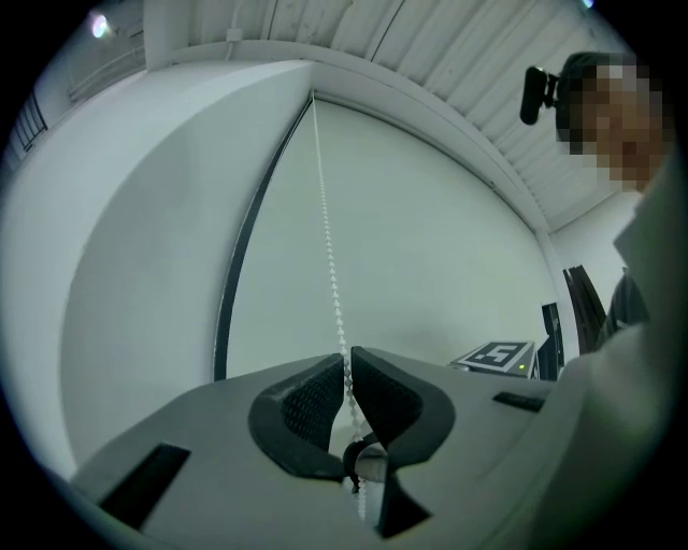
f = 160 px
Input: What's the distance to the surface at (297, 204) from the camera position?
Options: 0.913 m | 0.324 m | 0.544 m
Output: 0.324 m
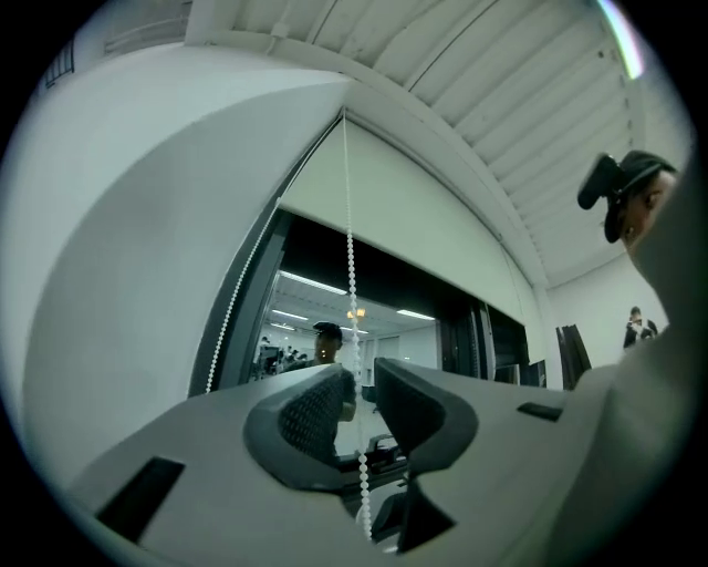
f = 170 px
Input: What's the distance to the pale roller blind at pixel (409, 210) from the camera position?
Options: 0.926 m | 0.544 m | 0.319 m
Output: 0.544 m
